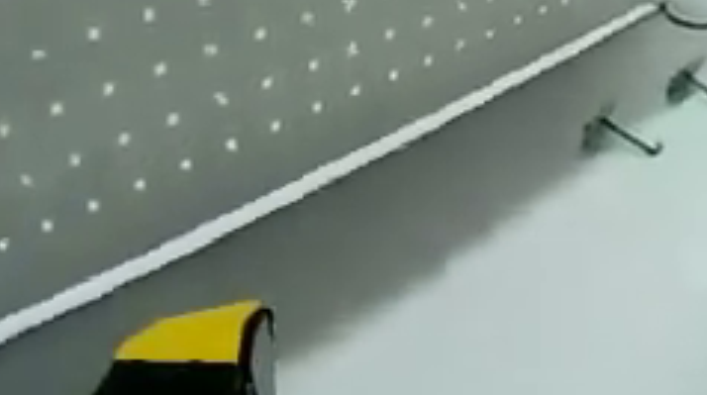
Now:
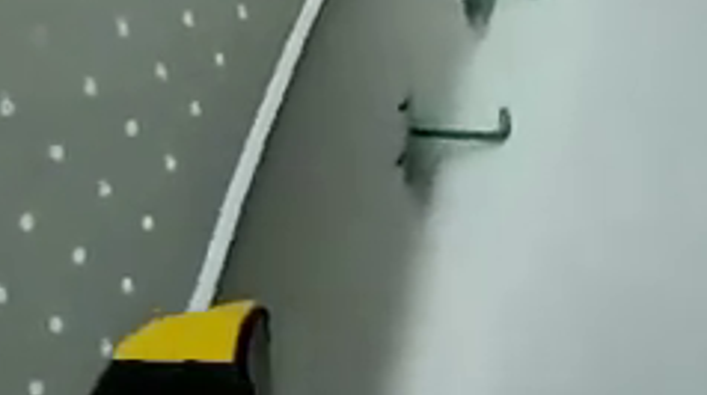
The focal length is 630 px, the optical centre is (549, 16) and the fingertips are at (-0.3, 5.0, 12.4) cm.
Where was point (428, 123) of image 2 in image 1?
[613, 120]
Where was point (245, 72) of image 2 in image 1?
[503, 51]
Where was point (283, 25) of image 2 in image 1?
[542, 45]
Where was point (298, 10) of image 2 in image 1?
[557, 46]
